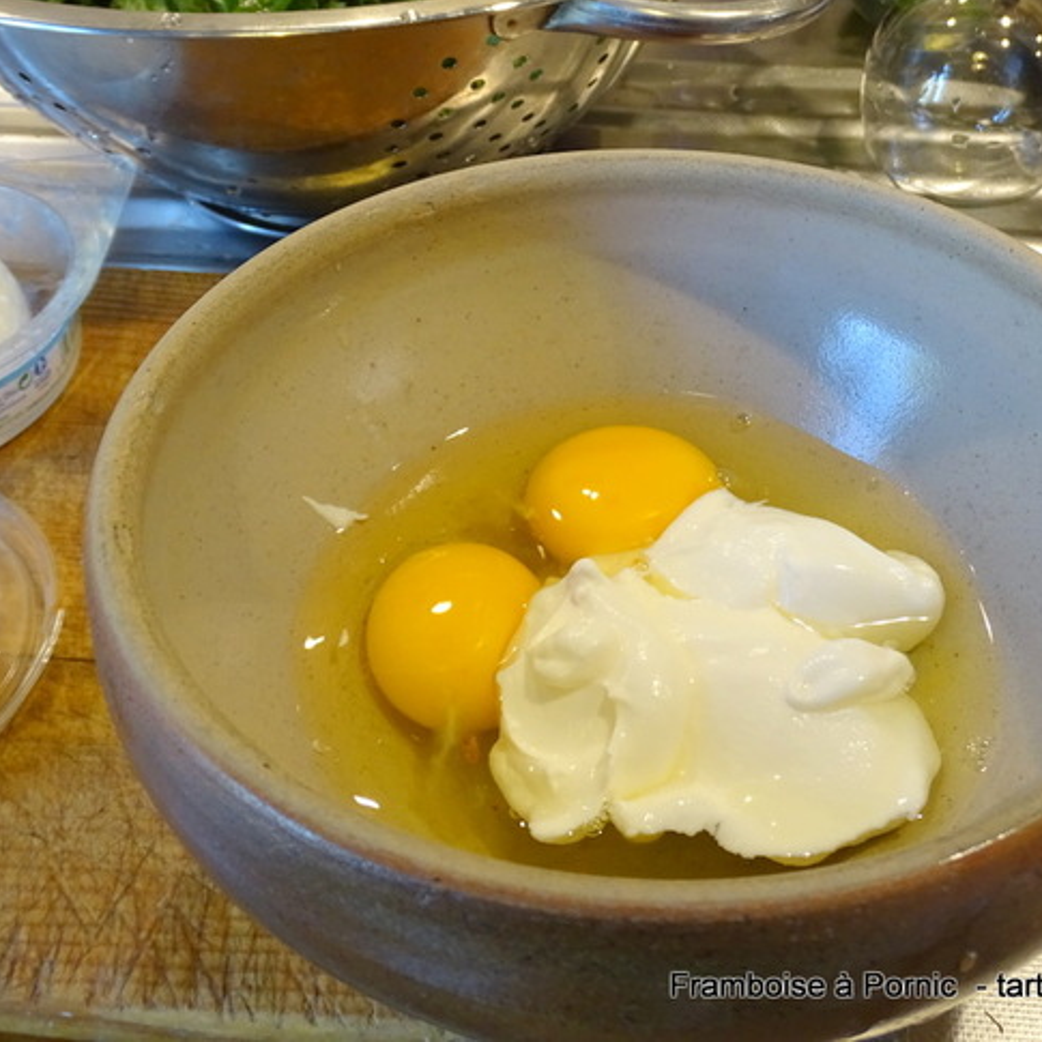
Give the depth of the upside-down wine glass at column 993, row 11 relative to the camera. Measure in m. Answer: 0.514 m
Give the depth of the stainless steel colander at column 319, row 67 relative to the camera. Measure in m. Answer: 0.417 m
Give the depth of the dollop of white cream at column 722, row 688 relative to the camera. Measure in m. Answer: 0.347 m
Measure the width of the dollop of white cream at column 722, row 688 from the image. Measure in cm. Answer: 8.8 cm
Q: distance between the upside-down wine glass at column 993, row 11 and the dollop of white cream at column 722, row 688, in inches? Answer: 10.4 in
